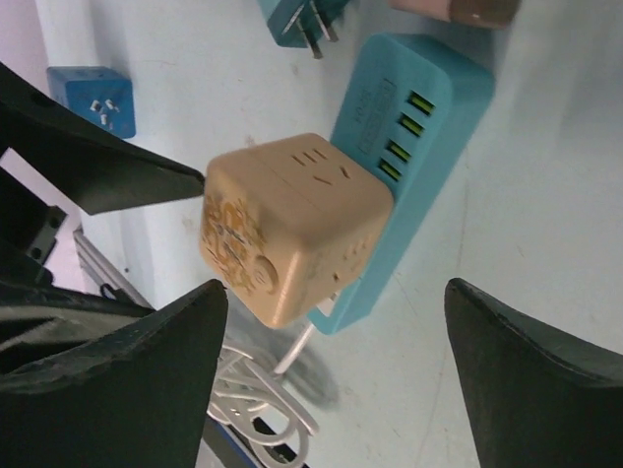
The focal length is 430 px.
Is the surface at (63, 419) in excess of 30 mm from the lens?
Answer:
Yes.
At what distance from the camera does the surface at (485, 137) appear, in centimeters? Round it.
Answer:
17 cm.
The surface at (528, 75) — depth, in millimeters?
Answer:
155 mm.
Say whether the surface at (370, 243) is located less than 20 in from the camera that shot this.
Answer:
Yes.
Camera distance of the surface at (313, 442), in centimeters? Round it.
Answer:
35 cm.
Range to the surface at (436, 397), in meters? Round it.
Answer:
0.23 m.
